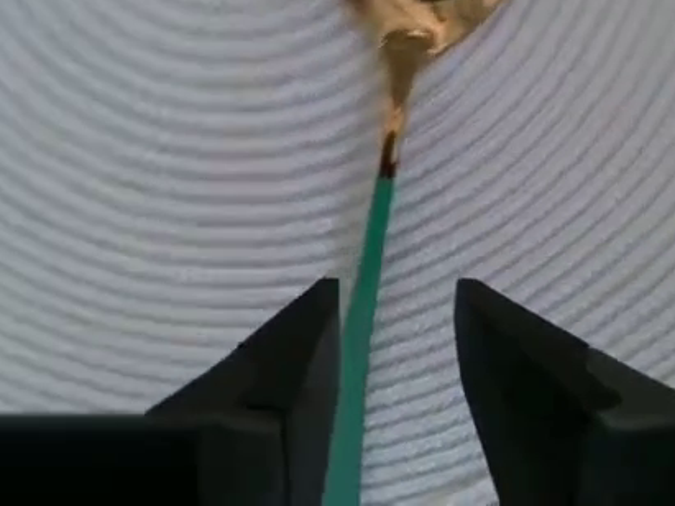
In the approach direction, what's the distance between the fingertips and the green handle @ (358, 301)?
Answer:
0.023 meters.
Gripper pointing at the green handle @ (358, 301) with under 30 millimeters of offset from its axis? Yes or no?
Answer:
Yes.
